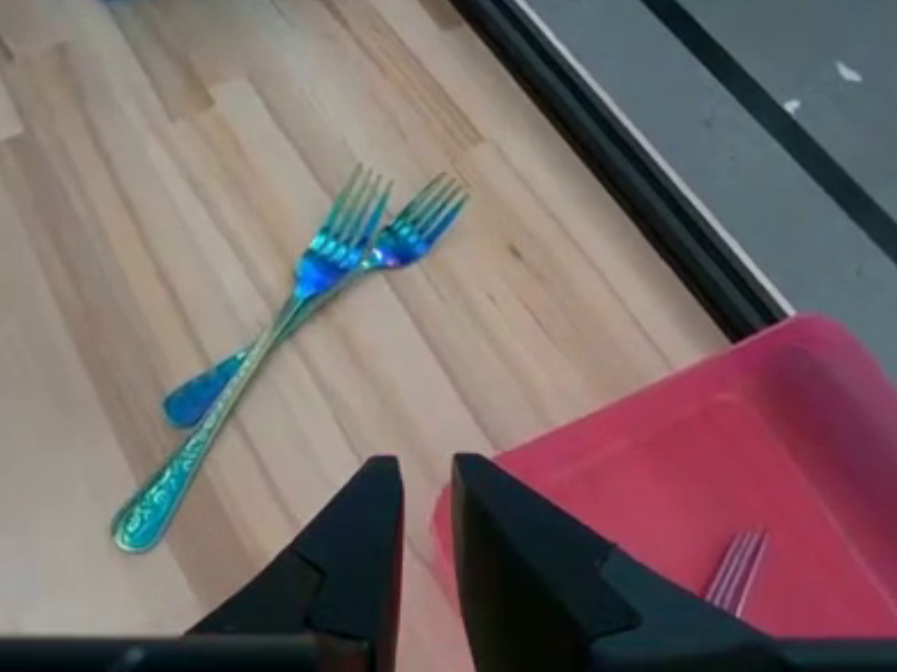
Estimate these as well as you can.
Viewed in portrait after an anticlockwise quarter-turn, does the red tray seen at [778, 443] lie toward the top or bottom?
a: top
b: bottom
a
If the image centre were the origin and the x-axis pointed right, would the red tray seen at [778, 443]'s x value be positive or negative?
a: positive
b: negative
a
